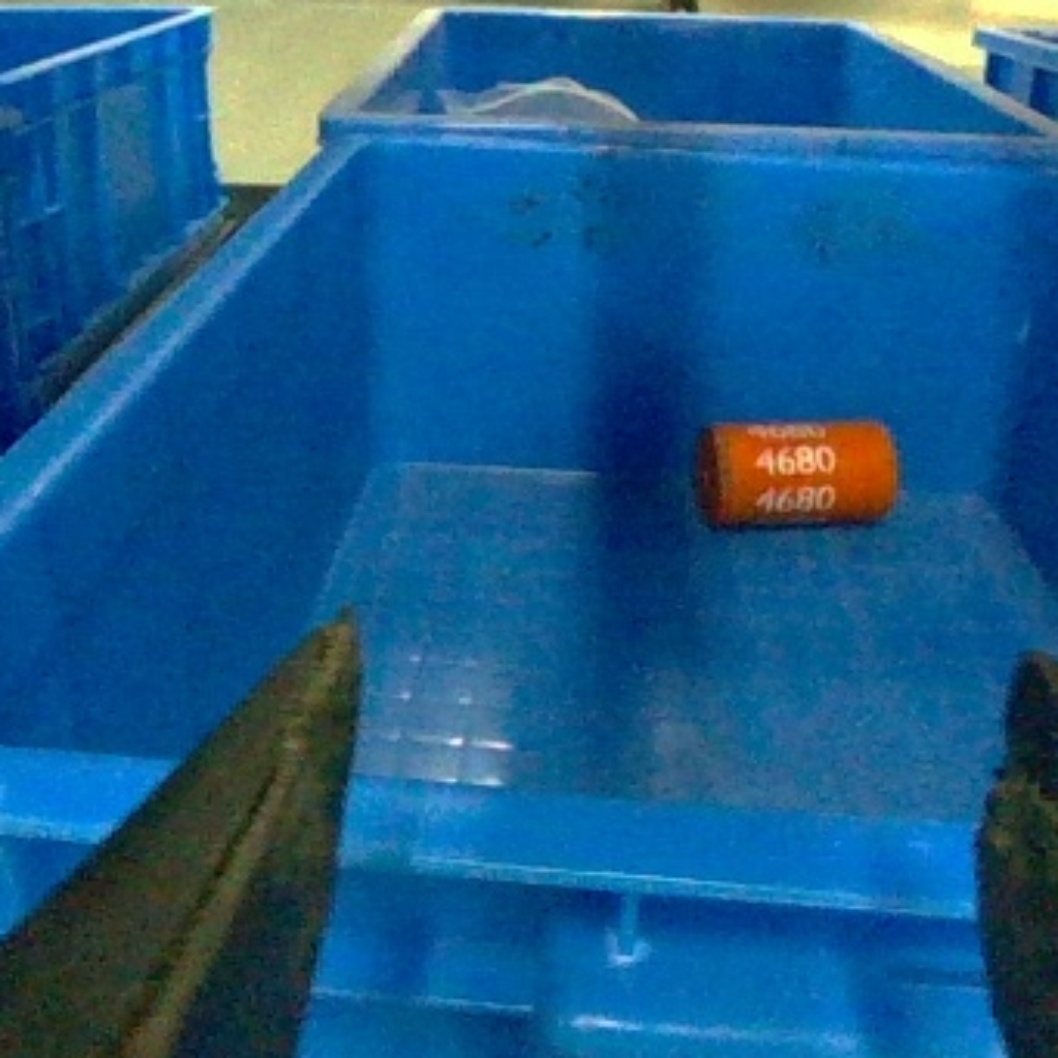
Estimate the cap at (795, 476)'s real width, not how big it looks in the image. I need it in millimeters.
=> 43 millimeters.
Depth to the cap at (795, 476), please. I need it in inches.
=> 20.8 inches.
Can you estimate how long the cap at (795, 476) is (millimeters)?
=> 85 millimeters.
